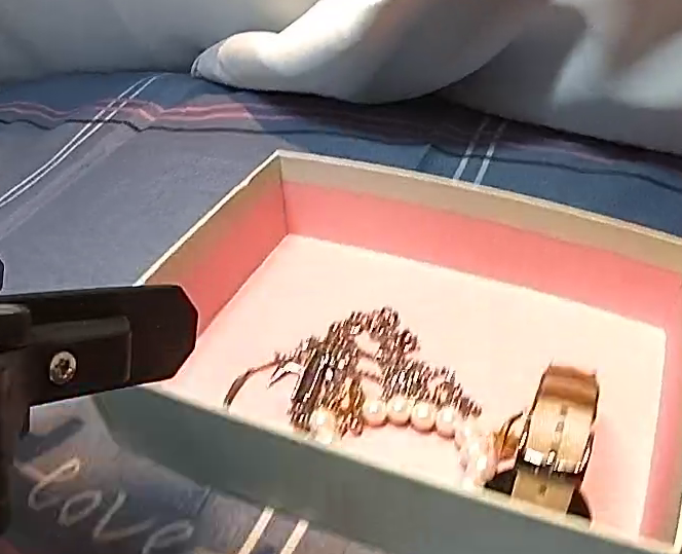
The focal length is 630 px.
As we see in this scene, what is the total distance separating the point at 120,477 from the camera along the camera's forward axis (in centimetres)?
21.8

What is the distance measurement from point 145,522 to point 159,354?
113 millimetres

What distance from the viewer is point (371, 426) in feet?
0.77

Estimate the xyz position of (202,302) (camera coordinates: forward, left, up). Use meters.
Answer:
(0.276, 0.061, -0.010)

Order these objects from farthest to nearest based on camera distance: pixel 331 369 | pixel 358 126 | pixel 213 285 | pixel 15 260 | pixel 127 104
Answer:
pixel 127 104
pixel 358 126
pixel 15 260
pixel 213 285
pixel 331 369

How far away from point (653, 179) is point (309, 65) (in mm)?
215

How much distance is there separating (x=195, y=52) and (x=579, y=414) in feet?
1.61

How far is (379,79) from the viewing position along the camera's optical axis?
39.4cm

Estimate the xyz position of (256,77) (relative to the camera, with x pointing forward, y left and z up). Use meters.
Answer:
(0.433, 0.061, 0.143)

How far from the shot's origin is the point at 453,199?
28.0cm

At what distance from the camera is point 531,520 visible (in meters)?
0.15

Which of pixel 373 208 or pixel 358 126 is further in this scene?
pixel 358 126

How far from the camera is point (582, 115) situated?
0.36m

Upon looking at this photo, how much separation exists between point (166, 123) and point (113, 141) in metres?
0.04

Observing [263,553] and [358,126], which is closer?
[263,553]

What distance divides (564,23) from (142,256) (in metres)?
0.25

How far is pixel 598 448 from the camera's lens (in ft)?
0.71

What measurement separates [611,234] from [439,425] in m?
0.11

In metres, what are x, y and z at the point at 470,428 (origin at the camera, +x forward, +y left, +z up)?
(0.228, -0.048, -0.056)

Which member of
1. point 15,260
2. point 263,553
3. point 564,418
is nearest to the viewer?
point 564,418

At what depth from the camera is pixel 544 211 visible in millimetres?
262

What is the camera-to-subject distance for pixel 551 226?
26.4cm
